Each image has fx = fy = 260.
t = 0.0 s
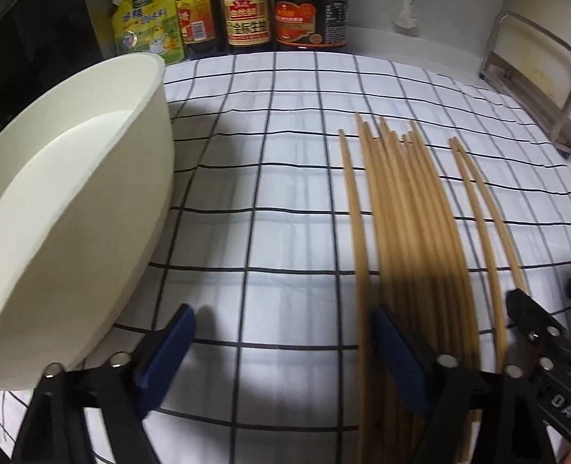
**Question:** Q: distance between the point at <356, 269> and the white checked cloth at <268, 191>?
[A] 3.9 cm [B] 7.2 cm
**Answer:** [B] 7.2 cm

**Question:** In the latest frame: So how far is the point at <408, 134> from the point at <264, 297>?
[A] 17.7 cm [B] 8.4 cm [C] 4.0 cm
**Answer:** [A] 17.7 cm

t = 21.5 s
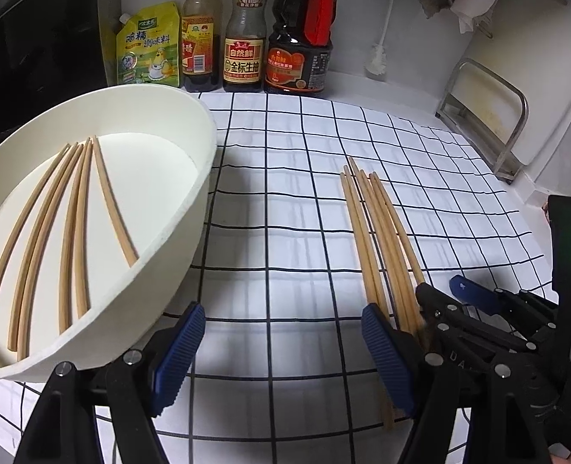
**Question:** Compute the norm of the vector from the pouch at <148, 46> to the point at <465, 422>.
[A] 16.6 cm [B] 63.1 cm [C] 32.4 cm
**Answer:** [B] 63.1 cm

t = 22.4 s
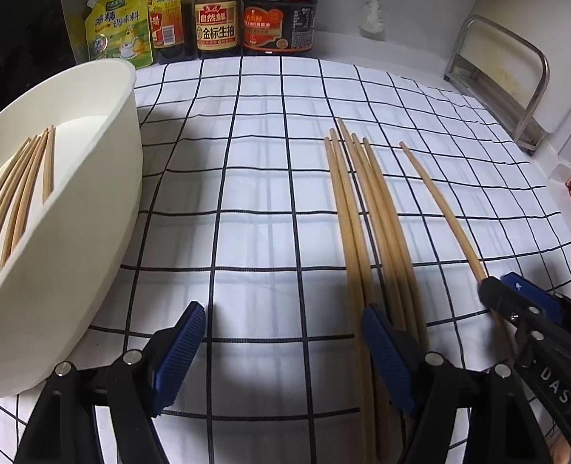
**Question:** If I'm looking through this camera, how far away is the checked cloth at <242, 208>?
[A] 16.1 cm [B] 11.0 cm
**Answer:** [A] 16.1 cm

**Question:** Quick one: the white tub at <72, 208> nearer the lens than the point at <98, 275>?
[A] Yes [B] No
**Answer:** [A] Yes

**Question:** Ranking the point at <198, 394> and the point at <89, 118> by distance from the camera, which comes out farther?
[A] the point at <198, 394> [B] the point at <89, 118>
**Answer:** [B] the point at <89, 118>

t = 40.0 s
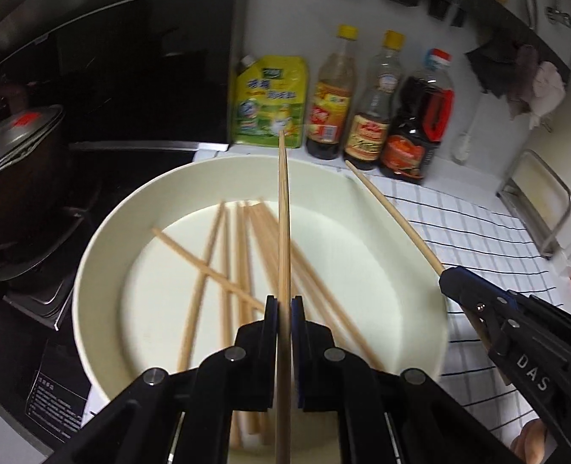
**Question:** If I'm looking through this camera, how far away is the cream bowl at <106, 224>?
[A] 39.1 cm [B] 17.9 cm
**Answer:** [B] 17.9 cm

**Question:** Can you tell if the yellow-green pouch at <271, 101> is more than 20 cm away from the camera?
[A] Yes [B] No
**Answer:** [A] Yes

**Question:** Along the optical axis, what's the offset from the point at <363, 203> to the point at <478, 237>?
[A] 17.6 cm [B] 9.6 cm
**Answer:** [B] 9.6 cm

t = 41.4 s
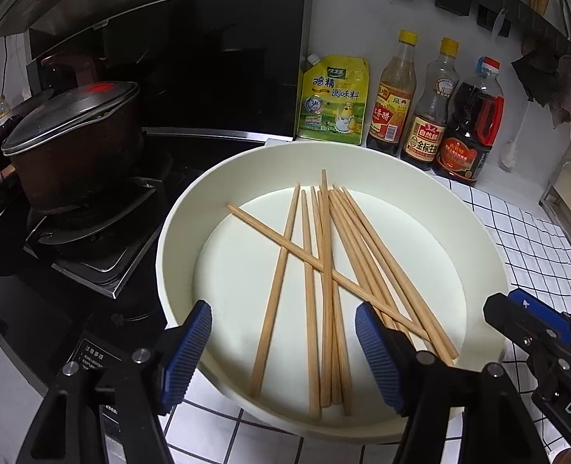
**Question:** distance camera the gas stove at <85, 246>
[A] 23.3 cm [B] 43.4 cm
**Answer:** [A] 23.3 cm

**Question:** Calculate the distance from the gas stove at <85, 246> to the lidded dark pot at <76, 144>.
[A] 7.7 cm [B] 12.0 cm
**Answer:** [B] 12.0 cm

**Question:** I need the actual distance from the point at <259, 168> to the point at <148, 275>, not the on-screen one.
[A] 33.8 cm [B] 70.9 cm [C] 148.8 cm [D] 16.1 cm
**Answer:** [D] 16.1 cm

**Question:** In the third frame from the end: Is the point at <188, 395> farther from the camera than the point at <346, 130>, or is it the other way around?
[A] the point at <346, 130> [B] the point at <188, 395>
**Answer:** [A] the point at <346, 130>

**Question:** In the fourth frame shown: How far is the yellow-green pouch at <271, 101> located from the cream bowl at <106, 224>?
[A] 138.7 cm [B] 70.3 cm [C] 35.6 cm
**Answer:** [C] 35.6 cm

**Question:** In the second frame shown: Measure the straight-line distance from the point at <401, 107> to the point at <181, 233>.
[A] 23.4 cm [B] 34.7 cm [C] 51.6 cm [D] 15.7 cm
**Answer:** [C] 51.6 cm

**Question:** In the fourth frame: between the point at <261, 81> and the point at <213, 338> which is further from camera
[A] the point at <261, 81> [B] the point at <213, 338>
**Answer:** [A] the point at <261, 81>

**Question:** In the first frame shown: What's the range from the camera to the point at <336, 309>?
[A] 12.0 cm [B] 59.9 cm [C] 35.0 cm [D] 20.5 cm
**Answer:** [A] 12.0 cm

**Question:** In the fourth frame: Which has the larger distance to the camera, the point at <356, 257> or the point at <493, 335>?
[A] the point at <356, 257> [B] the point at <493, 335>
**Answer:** [A] the point at <356, 257>

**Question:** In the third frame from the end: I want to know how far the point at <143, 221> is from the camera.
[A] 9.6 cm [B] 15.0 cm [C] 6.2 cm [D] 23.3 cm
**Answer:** [B] 15.0 cm

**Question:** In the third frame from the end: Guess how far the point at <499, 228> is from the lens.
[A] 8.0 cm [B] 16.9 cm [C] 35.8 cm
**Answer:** [B] 16.9 cm

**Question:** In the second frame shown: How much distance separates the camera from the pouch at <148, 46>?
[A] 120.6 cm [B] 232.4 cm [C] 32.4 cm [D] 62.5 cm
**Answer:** [C] 32.4 cm

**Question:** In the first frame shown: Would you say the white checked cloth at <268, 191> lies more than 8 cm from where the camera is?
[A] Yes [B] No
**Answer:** [A] Yes

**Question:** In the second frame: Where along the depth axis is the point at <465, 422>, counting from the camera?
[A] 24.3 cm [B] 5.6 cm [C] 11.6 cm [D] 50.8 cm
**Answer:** [C] 11.6 cm

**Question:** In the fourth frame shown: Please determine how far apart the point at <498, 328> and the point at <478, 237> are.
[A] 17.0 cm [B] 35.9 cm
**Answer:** [B] 35.9 cm

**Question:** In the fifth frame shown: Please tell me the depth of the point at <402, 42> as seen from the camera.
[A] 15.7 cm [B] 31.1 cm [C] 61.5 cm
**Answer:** [B] 31.1 cm

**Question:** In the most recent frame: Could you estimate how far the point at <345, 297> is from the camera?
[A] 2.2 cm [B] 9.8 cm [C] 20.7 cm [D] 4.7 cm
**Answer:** [C] 20.7 cm

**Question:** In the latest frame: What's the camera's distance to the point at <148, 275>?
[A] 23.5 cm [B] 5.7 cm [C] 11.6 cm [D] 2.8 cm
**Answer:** [A] 23.5 cm

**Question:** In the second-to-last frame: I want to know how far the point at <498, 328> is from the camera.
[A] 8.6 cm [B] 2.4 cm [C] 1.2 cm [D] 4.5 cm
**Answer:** [A] 8.6 cm

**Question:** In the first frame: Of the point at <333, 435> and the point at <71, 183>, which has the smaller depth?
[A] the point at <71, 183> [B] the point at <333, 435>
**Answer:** [B] the point at <333, 435>

